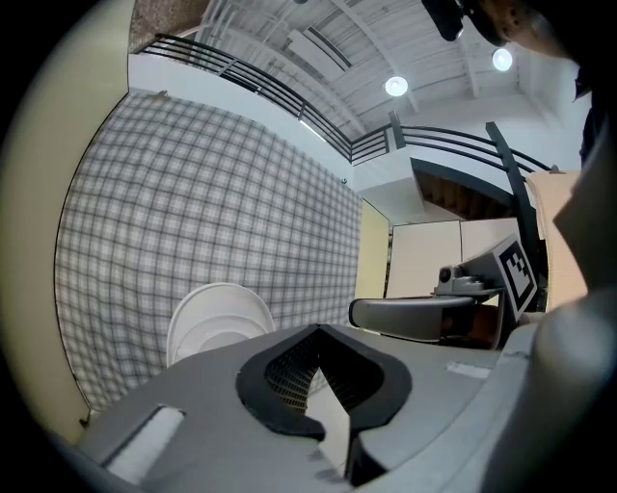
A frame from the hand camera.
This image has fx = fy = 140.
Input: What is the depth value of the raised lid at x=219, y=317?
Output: 349 millimetres.
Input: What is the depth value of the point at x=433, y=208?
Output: 2498 millimetres.
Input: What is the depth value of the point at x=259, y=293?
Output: 666 millimetres.
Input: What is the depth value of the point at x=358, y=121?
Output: 3218 millimetres.
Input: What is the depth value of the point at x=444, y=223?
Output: 1363 millimetres.
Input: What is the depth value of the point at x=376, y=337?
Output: 80 millimetres.
